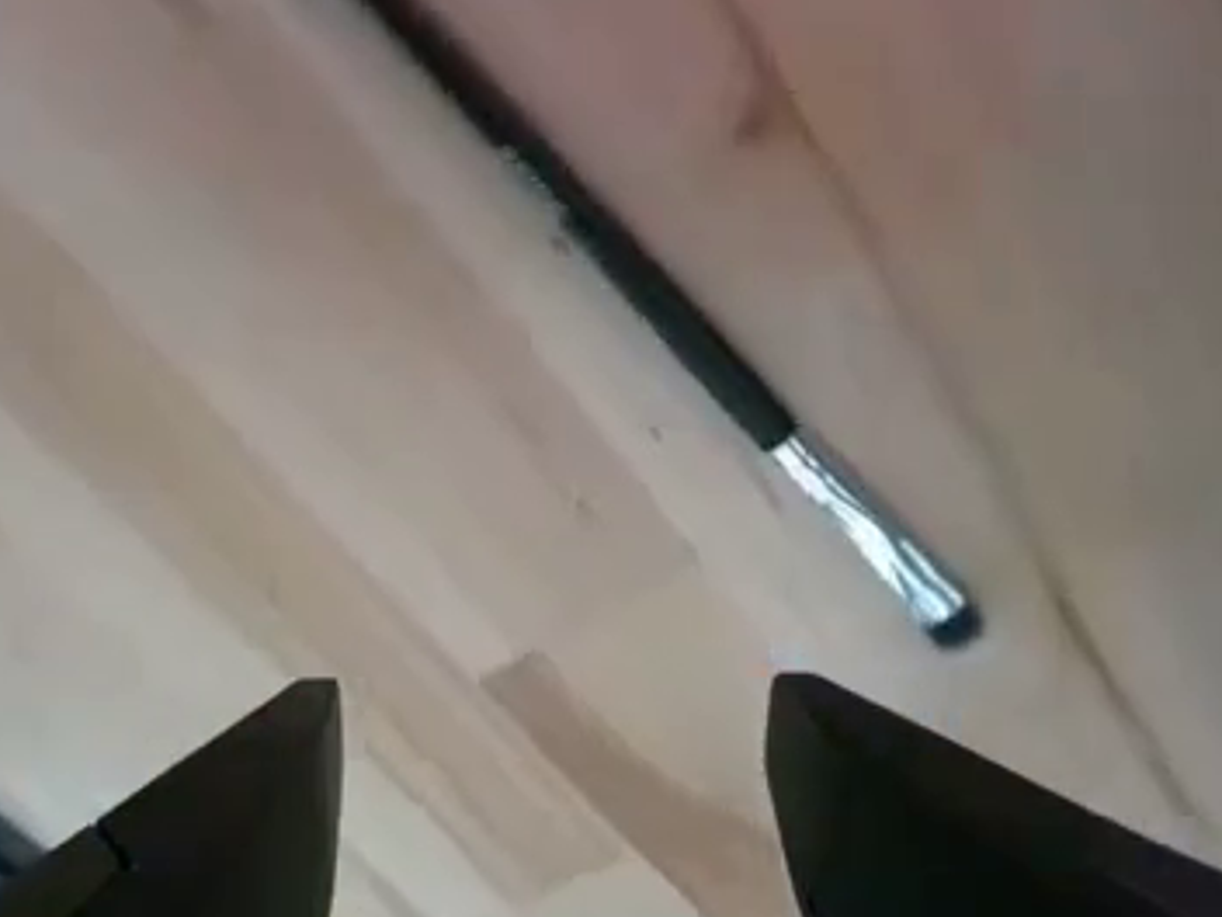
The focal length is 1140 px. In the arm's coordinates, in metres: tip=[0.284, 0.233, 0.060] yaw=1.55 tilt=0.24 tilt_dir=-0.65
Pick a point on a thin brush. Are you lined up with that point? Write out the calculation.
Thin brush: pixel (657, 293)
Spot straight below the gripper: (609, 442)
Offset right in the picture ≈ 0.005 m
Offset up in the picture ≈ 0.022 m
Picture right, in the arm's axes = (cos(yaw), sin(yaw)) = (cos(1.55), sin(1.55)) = (0.021, 1.000)
Picture up, in the arm's axes = (-sin(yaw), cos(yaw)) = (-1.000, 0.021)
Move = offset right · picture right + offset up · picture up = 0.005 · (0.021, 1.000) + 0.022 · (-1.000, 0.021) = (-0.022, 0.005) m
Goal = tip + move = (0.284, 0.233) + (-0.022, 0.005) = (0.262, 0.238) m
Length of the move = √((-0.022)² + 0.005²) = 0.023 m
Lined up (within 0.02 m)? 0.023 ≥ 0.02, so no
